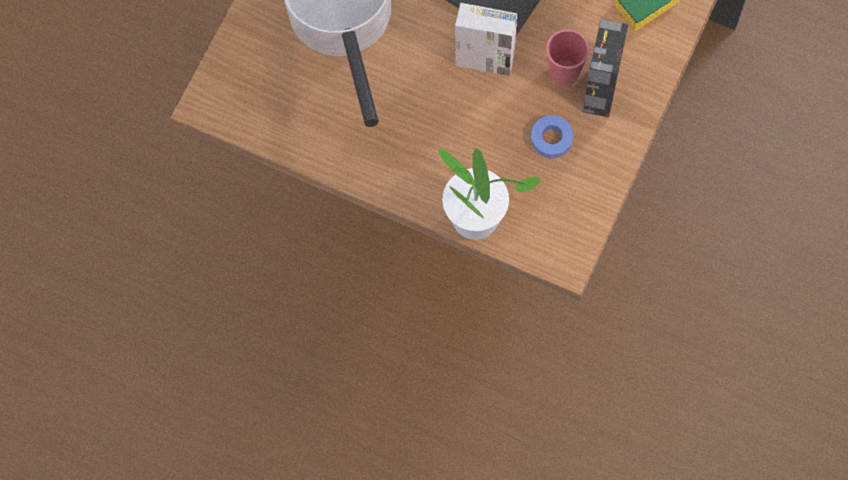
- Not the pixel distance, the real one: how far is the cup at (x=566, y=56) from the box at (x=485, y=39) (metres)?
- 0.17 metres.
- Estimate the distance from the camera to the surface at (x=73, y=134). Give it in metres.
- 3.85 metres.
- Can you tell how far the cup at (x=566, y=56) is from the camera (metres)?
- 2.92 metres.
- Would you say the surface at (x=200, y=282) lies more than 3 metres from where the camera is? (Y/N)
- Y.
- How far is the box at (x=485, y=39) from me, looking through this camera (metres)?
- 2.81 metres.
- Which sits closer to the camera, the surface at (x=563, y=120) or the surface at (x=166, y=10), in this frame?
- The surface at (x=563, y=120).
